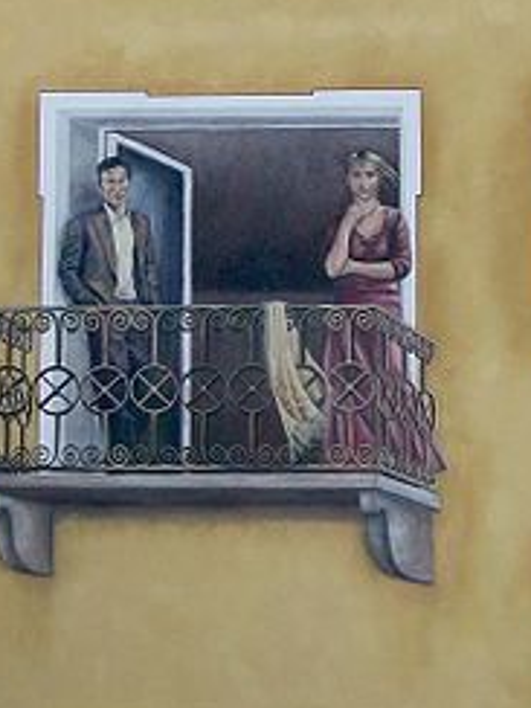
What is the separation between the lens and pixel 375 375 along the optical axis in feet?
63.1

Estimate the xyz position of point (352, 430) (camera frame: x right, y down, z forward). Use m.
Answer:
(0.54, 0.47, 19.19)

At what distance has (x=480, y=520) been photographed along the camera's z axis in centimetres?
1962

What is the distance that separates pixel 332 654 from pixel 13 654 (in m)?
2.00

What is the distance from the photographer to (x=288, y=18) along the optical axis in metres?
20.2

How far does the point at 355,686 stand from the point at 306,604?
59 cm

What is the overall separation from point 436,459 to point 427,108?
7.46 ft

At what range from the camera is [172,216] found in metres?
20.1

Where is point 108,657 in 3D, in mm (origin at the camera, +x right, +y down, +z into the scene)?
(-983, 1899, 19596)

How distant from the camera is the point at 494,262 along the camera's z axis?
1980 centimetres

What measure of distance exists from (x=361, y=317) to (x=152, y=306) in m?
1.33

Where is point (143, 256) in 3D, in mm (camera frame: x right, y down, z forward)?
(-781, -623, 19910)

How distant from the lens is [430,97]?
20.0m

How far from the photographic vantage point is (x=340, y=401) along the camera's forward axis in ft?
62.9

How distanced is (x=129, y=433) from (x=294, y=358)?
1.28m

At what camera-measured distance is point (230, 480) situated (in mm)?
19045

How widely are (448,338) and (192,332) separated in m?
1.66

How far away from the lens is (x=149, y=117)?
2008cm
